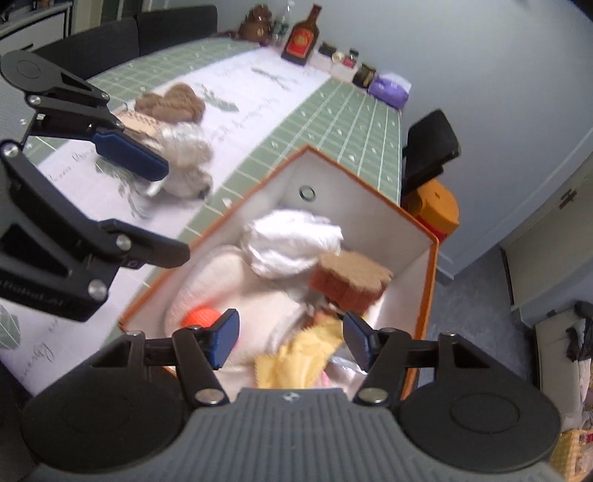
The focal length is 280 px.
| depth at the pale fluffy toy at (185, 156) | 0.298 m |
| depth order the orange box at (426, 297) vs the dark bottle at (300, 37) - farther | The dark bottle |
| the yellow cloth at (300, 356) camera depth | 0.249 m |
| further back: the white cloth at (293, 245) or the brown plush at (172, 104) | The brown plush |
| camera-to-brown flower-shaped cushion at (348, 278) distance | 0.278 m |
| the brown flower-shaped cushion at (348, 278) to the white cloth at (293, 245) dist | 0.071 m |
